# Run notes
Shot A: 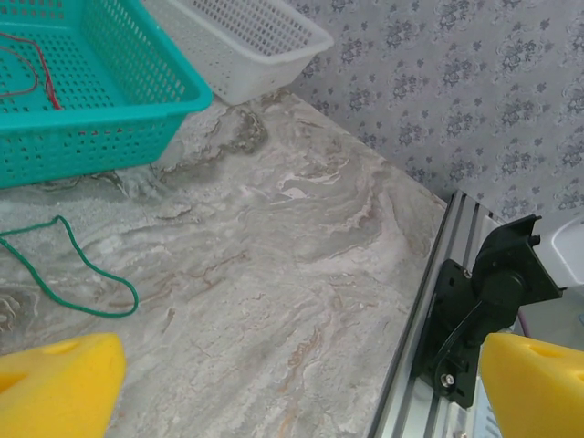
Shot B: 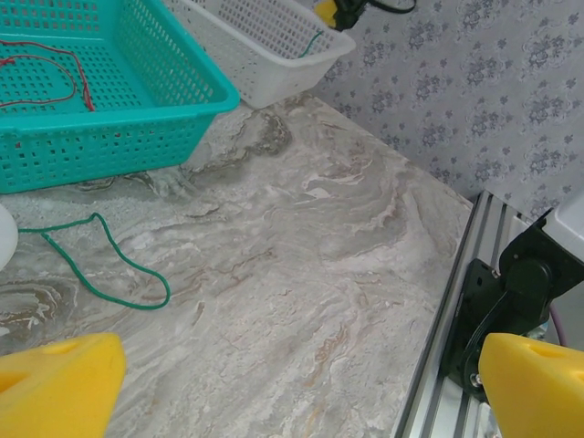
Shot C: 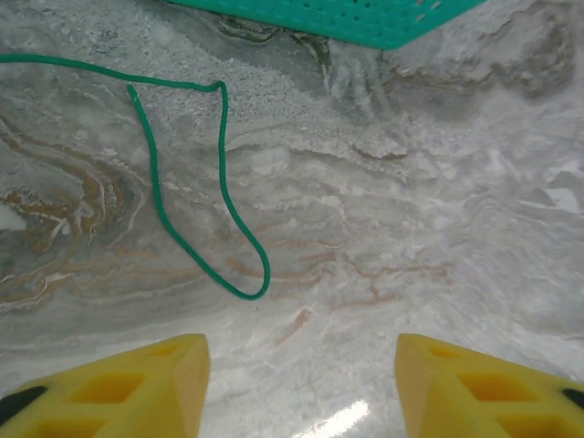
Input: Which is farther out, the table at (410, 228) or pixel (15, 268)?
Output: the table at (410, 228)
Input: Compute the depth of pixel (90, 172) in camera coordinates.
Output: 6.8 in
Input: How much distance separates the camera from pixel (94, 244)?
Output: 6.6 in
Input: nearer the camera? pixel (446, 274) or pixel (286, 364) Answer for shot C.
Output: pixel (286, 364)
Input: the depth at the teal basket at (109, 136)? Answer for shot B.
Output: 12.4 in
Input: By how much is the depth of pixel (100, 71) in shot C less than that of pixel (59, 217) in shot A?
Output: 5.4 in
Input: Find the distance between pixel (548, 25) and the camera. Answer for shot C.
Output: 12.3 in
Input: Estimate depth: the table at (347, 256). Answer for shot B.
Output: 16.8 in
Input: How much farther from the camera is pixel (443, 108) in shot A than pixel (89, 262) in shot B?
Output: 12.1 in
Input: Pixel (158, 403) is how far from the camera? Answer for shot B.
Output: 10.3 in
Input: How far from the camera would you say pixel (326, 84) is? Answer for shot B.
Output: 28.6 in
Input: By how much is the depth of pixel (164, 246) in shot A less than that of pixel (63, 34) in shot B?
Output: 5.9 in
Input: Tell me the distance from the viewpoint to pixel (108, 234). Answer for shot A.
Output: 13.2 in
